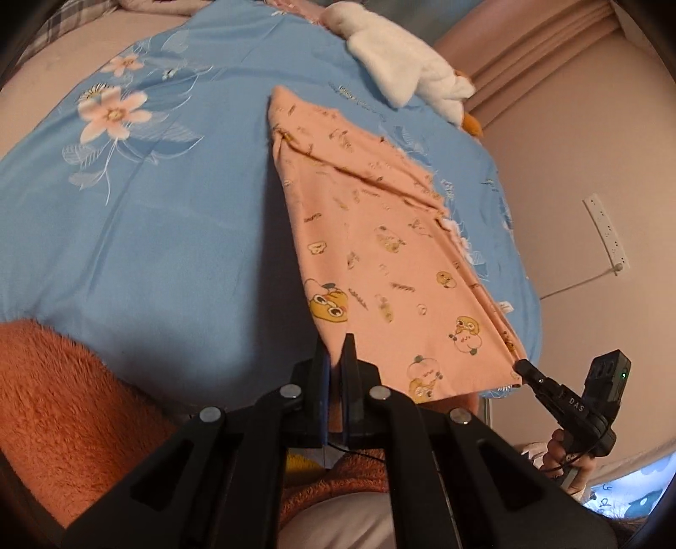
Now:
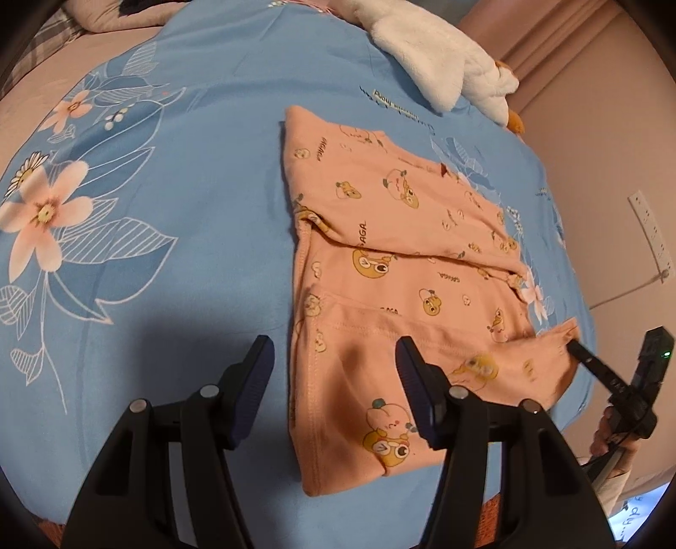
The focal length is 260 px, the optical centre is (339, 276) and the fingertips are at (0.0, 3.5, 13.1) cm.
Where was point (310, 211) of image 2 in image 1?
[282, 129]
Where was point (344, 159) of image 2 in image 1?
[304, 117]
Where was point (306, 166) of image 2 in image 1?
[280, 114]
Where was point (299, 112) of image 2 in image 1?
[281, 89]
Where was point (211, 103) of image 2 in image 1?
[228, 78]
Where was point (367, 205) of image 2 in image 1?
[315, 140]
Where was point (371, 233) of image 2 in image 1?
[315, 150]
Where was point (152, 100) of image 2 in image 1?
[191, 69]
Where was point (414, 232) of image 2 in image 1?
[344, 159]
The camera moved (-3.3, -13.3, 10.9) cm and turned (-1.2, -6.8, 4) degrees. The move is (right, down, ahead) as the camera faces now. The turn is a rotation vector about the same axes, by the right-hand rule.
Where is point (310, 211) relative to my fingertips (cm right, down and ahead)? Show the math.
In image 1: (282, 129)
Lens distortion: too large to triangulate
Depth ≈ 18.0 cm
Right of the camera = (x - centre x) * depth / focal length = (310 - 339) * 18.0 / 260 = -2.0 cm
Down from the camera = (y - centre y) * depth / focal length = (211 - 276) * 18.0 / 260 = -4.5 cm
From the fingertips = (right, down, depth) - fingertips = (-2.0, -4.5, 18.0) - (0.0, 3.5, 13.1) = (-2.0, -8.0, 4.9) cm
Between the fingers? no
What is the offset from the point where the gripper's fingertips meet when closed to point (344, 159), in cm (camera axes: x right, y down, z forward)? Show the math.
In image 1: (304, 117)
Lens distortion: too large to triangulate
Depth ≈ 22.8 cm
Right of the camera ≈ 0.5 cm
Down from the camera ≈ -11.0 cm
From the fingertips = (right, down, depth) - fingertips = (0.5, -11.0, 22.8) - (0.0, 3.5, 13.1) = (0.5, -14.5, 9.7) cm
Between the fingers? no
